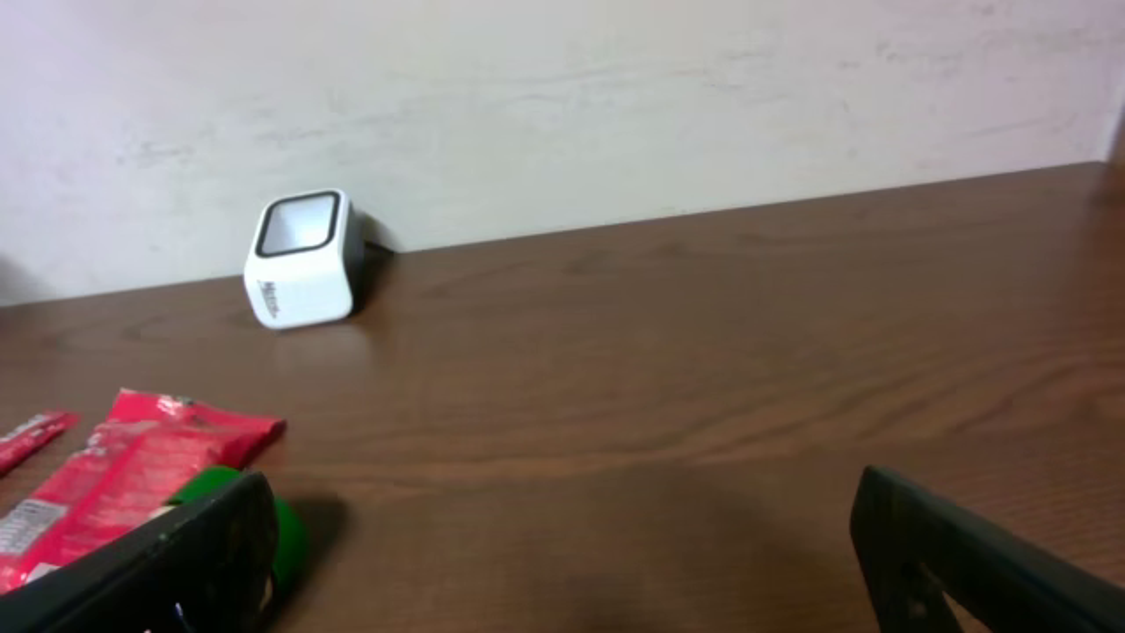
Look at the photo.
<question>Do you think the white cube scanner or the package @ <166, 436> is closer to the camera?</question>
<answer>the package</answer>
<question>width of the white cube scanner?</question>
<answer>about 100 millimeters</answer>
